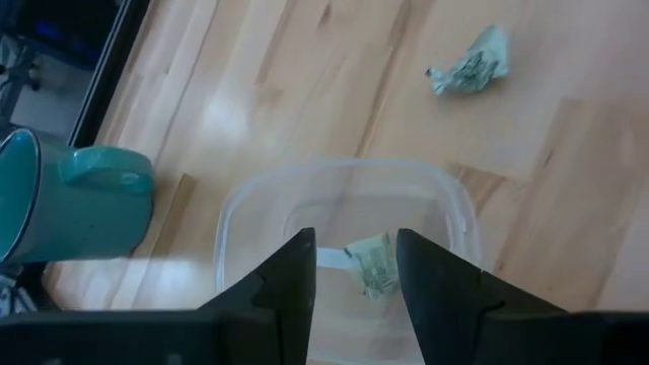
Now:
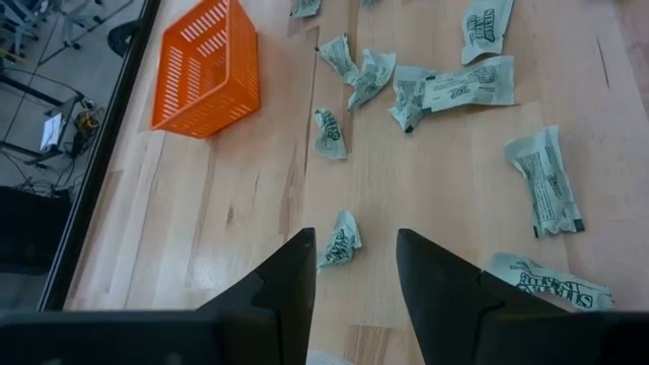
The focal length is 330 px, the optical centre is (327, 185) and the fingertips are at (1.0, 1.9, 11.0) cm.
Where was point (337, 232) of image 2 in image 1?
[472, 54]
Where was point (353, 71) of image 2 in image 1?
out of view
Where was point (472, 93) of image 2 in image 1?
out of view
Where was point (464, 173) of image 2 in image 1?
out of view
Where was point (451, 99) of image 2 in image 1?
out of view
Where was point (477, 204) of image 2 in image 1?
out of view
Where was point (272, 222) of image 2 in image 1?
[380, 32]
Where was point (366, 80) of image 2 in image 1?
out of view
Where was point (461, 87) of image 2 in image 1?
out of view
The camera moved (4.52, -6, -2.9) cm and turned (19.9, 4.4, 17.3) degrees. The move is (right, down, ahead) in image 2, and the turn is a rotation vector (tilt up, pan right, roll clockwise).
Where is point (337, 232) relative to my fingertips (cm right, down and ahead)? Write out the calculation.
Same point in image 1: (472, 54)
Lens distortion: small
Corrected for the turn = (472, 54) rotated by (-19.9, -4.4, -17.3) degrees = (408, 146)
Disparity in y = 146 - 232 = -86 px
Pixels from centre = 146 - 185 = -39 px
Depth = (focal length * move down - pixels from centre * move ahead) / disparity = (330 * (-6) - (-39) * (-2.9)) / (-86) = (-1980 - 113.1) / (-86) = -2093.1 / (-86) = 24.3 cm
Right of the camera = (x - centre x) * depth / focal length = (337 - 327) * 24.3 / 330 = 0.7 cm
Down from the camera = (y - centre y) * depth / focal length = (232 - 185) * 24.3 / 330 = 3.5 cm
From the fingertips = (right, down, depth) - fingertips = (0.7, 3.5, 24.3) - (1.0, 1.9, 11.0) = (-0.3, 1.6, 13.3) cm
Between the fingers? no
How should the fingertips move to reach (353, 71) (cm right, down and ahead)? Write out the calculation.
Same point in image 1: out of view, so can't triangulate
Depth ≈ 28.9 cm
Right of the camera = (x - centre x) * depth / focal length = (353 - 327) * 28.9 / 330 = 2.3 cm
Down from the camera = (y - centre y) * depth / focal length = (71 - 185) * 28.9 / 330 = -10.0 cm
From the fingertips = (right, down, depth) - fingertips = (2.3, -10.0, 28.9) - (1.0, 1.9, 11.0) = (1.3, -11.9, 17.9) cm
Between the fingers? no
